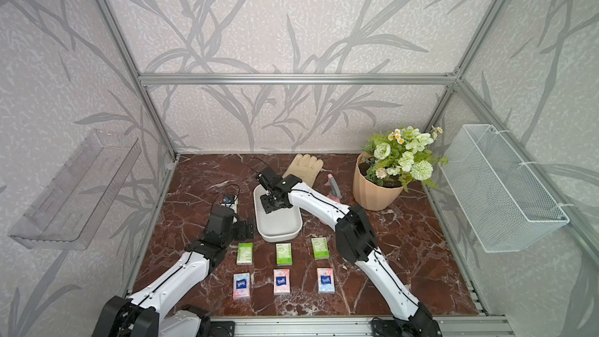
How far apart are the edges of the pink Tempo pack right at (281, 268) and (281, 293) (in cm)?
7.6
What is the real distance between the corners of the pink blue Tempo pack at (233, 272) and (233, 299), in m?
0.078
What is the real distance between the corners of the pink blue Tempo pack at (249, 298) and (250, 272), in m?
0.075
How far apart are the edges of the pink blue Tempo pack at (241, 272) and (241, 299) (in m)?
0.077
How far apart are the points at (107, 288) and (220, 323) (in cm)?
39.4
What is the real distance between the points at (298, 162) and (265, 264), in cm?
48.6
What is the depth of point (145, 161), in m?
1.055
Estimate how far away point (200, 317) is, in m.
0.644
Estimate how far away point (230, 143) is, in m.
1.225
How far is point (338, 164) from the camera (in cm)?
119.5
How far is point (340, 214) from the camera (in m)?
0.641
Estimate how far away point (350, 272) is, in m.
0.869
